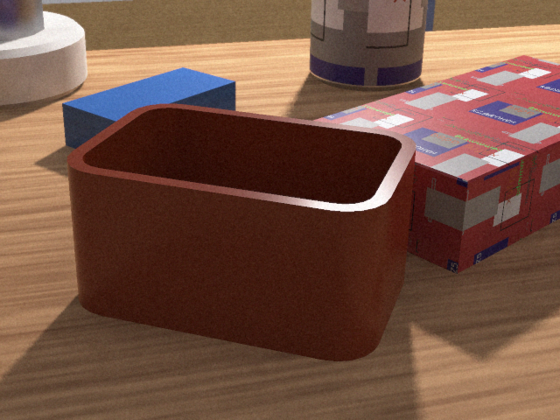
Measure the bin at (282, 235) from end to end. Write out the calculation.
Physical size ≈ 12.3 cm
Edges: (71, 209), (406, 251)
Size in pixels = sqrt((406 - 71)^2 + (251 - 209)^2) = 338 px
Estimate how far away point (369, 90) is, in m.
0.573
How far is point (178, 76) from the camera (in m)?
0.517
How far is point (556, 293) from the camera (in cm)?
34.9
